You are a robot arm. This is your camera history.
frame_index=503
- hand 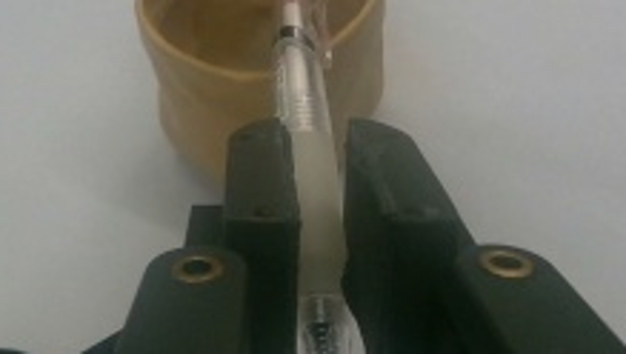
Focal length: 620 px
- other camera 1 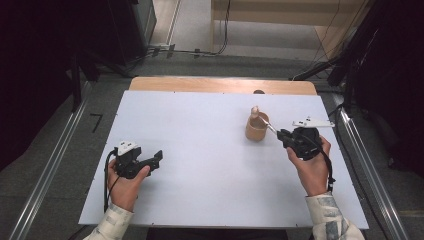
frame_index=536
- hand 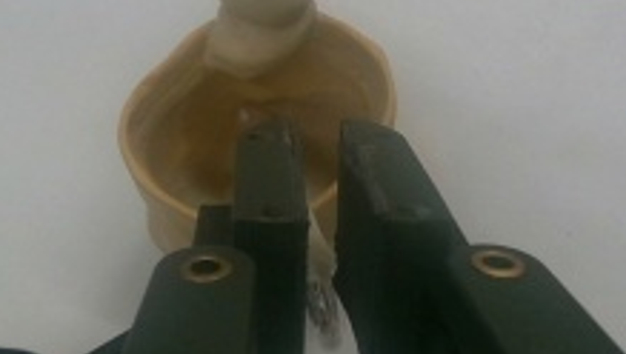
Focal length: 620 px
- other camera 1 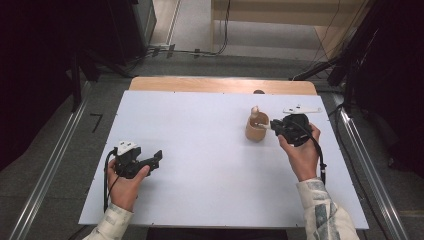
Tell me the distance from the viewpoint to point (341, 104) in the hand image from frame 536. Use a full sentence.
Looking through the camera, point (341, 104) in the hand image from frame 536 is about 19.9 centimeters away.
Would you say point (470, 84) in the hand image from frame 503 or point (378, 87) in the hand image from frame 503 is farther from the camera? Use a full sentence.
Of the two, point (470, 84) in the hand image from frame 503 and point (378, 87) in the hand image from frame 503, the farther is point (470, 84) in the hand image from frame 503.
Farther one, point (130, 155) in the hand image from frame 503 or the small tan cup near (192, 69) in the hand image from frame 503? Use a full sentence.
Of the two, point (130, 155) in the hand image from frame 503 and the small tan cup near (192, 69) in the hand image from frame 503, the farther is point (130, 155) in the hand image from frame 503.
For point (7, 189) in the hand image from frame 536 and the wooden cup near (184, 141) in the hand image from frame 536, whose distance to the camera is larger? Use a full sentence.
Measured from the camera, the farther of point (7, 189) in the hand image from frame 536 and the wooden cup near (184, 141) in the hand image from frame 536 is point (7, 189) in the hand image from frame 536.
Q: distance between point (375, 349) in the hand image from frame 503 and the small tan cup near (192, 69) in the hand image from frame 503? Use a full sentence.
The Euclidean distance from point (375, 349) in the hand image from frame 503 to the small tan cup near (192, 69) in the hand image from frame 503 measures 10.7 centimeters.
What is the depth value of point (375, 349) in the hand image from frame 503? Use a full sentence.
Looking through the camera, point (375, 349) in the hand image from frame 503 is about 8.4 centimeters away.
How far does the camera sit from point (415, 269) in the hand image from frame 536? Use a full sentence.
The photo places point (415, 269) in the hand image from frame 536 at a depth of 8.1 centimeters.
